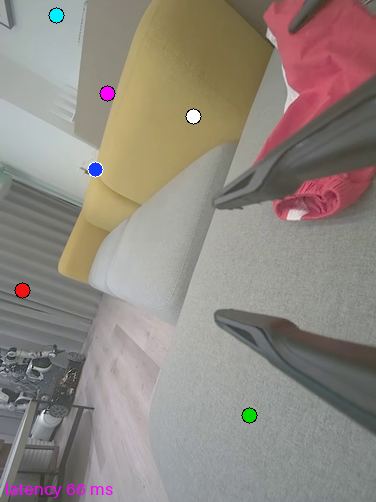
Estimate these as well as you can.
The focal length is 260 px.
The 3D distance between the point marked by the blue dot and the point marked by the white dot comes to 3.6 feet.
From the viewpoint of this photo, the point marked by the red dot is 10.9 feet away.
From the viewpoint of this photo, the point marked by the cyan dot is 4.2 feet away.
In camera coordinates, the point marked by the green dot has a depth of 0.8 feet.
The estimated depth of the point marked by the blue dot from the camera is 5.6 feet.
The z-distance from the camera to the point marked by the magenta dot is 4.3 feet.
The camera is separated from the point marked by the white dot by 2.6 feet.
